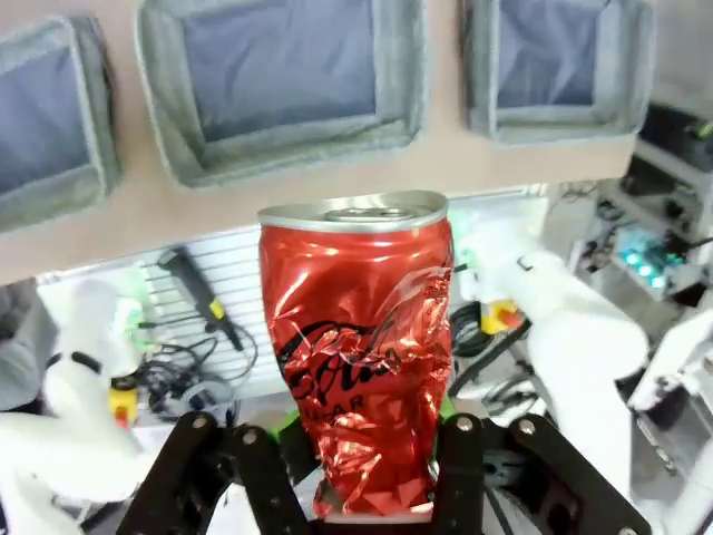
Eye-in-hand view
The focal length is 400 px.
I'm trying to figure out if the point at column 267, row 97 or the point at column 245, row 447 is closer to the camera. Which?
the point at column 245, row 447

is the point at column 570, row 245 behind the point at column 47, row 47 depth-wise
yes

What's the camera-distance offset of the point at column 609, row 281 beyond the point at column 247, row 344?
141.2 centimeters

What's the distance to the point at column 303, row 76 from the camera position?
42.6 centimeters

